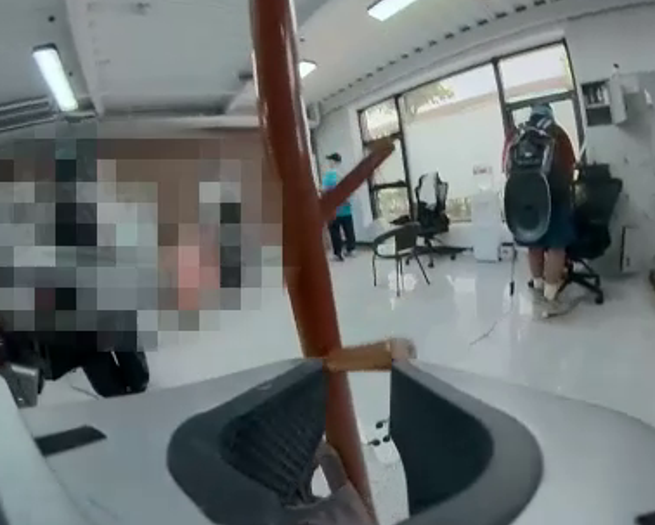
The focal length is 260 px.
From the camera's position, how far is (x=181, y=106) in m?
3.61

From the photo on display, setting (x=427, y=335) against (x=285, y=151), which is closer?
(x=285, y=151)

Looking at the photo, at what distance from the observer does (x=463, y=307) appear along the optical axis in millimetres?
2042

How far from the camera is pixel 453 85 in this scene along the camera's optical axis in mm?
2986

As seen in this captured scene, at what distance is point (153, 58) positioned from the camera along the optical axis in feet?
7.21

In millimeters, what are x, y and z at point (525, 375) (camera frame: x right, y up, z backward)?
(1055, -654, -1151)

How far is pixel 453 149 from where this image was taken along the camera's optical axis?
3.33 m

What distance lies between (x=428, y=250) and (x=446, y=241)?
314mm

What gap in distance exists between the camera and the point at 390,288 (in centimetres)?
280.5

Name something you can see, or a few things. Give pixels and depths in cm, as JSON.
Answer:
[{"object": "angled peg", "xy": [361, 170], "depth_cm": 20.1}]

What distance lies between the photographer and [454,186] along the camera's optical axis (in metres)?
3.48

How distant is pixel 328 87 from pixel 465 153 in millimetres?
2619

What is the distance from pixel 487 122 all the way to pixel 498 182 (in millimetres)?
859

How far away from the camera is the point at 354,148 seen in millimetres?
4498

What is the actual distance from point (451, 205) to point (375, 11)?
2.85m

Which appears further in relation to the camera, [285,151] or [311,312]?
[311,312]

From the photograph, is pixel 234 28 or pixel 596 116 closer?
pixel 596 116

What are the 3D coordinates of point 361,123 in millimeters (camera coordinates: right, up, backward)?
(597, 2631, -4509)
